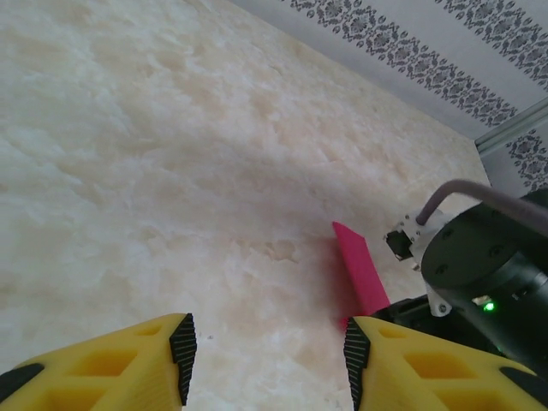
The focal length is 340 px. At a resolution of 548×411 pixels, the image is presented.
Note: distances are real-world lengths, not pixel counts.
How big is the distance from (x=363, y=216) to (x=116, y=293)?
1.135ft

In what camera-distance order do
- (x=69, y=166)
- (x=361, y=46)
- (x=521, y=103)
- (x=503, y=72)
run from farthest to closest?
1. (x=521, y=103)
2. (x=503, y=72)
3. (x=361, y=46)
4. (x=69, y=166)

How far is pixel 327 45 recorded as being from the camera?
646 millimetres

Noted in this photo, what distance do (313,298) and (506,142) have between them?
79.1 centimetres

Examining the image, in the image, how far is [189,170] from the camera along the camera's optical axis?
0.37 metres

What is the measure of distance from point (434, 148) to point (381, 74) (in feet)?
0.64

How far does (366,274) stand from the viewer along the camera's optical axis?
0.42 metres

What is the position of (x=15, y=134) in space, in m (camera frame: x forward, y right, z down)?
(0.292, -0.222, -0.065)

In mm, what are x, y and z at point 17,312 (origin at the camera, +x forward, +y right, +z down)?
(240, -181, 75)

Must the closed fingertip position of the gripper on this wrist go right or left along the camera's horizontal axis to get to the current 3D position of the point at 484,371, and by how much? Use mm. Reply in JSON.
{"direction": "right", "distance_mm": 40}

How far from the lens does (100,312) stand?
0.876ft

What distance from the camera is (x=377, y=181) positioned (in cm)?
55.0

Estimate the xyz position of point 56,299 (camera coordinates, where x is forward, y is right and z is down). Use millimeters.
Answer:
(256, -162, 70)

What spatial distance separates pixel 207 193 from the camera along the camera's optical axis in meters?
0.37

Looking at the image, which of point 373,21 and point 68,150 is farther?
point 373,21

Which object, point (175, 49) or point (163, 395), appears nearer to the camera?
point (163, 395)

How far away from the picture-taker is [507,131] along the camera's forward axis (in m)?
0.85

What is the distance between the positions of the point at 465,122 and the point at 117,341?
966 millimetres

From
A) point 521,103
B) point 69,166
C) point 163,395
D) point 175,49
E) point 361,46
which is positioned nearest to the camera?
point 163,395

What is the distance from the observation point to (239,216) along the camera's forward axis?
0.38m

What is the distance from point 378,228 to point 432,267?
332mm

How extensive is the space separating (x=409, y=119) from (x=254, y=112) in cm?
41.0

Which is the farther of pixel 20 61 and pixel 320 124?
pixel 320 124

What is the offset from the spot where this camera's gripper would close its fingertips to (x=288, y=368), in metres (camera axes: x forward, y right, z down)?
(0.234, 0.019, 0.122)

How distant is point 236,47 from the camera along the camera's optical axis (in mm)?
512

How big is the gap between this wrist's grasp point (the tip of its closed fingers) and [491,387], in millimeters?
52

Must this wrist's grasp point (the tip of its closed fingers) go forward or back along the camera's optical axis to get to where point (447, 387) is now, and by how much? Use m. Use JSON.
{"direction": "back", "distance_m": 0.035}
